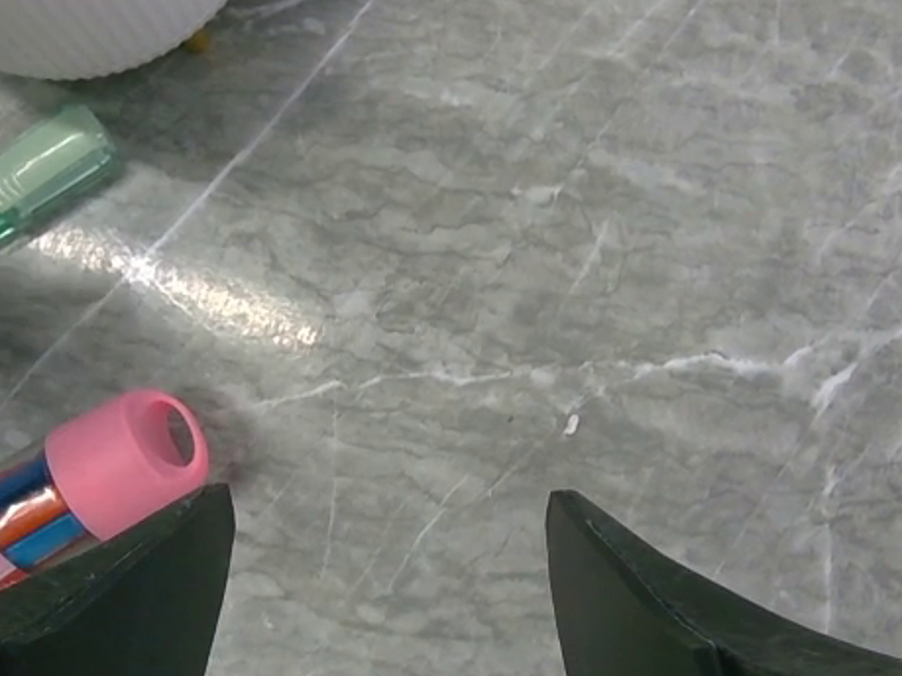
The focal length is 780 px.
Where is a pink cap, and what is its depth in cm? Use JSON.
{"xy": [118, 468], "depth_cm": 23.6}
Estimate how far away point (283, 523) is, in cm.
27.2
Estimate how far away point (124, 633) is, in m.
0.097
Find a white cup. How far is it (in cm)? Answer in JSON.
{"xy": [36, 10], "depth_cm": 22.1}
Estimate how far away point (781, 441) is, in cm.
26.8
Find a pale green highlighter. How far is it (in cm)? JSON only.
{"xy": [63, 158], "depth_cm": 27.2}
